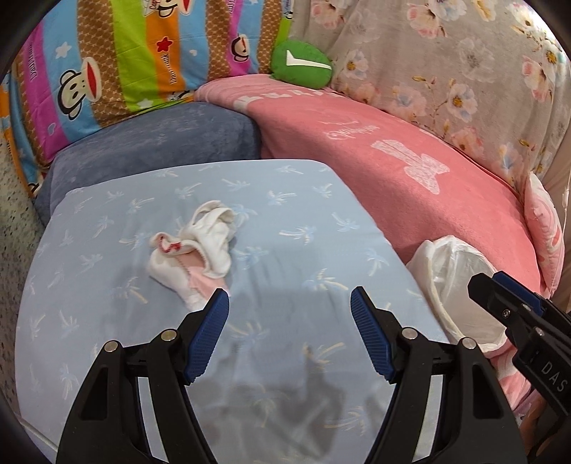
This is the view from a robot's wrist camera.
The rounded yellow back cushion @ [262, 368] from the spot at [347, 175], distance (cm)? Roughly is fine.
I don't see a rounded yellow back cushion.

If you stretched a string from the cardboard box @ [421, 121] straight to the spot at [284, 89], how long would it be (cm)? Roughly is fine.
The camera can't see the cardboard box from here.

I need to know if the pink blanket @ [410, 149] is closer than 100 centimeters to the camera.
Yes

